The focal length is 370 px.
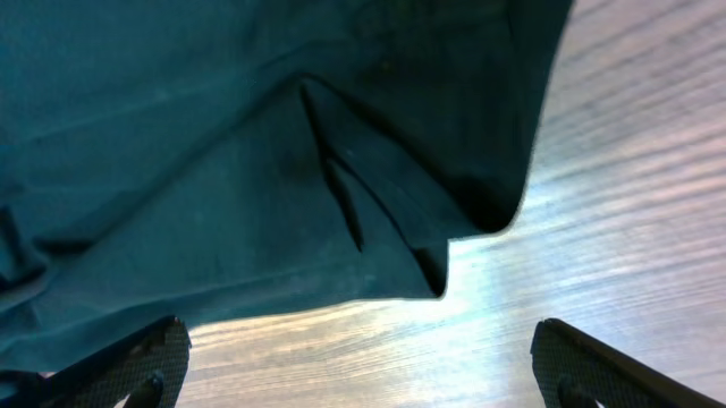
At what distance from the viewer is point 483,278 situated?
0.189m

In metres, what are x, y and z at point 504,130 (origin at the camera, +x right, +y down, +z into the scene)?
(0.055, -0.027, 0.139)

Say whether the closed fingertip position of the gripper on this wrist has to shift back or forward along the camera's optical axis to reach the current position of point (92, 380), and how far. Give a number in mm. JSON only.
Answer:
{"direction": "back", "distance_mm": 32}

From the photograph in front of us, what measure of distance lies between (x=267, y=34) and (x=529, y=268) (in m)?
0.157

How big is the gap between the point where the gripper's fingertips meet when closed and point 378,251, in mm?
82

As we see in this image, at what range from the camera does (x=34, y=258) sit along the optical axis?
212mm

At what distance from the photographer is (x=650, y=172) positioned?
144 millimetres

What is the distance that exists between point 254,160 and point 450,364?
0.180 m

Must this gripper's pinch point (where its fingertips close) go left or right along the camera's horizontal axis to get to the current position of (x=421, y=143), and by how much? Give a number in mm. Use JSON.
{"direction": "right", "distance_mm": 25}

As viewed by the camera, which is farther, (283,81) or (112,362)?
(283,81)

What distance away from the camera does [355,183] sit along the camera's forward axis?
16.2 cm

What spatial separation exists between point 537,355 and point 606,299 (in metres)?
0.124

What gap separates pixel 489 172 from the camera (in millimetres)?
152

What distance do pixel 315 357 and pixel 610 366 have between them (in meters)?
0.216

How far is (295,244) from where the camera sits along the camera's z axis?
177mm

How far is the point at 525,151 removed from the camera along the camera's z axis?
0.143m

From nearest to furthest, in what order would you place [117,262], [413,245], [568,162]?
[568,162] → [413,245] → [117,262]

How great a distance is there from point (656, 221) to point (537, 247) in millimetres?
48

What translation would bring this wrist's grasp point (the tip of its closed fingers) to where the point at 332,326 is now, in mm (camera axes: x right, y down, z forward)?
(-16, 43, 135)

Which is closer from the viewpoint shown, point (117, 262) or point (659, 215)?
point (659, 215)

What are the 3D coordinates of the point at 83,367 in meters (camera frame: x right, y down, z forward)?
(-0.049, 0.029, 0.065)

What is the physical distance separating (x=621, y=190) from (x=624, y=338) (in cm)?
10.5

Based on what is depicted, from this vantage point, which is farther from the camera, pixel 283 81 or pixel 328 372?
pixel 328 372

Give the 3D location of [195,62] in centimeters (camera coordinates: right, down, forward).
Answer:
(-6.2, -5.3, 13.9)

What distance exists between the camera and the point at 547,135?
0.140 metres

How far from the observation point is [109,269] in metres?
0.200

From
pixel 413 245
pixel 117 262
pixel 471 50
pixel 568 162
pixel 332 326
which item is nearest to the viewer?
pixel 471 50
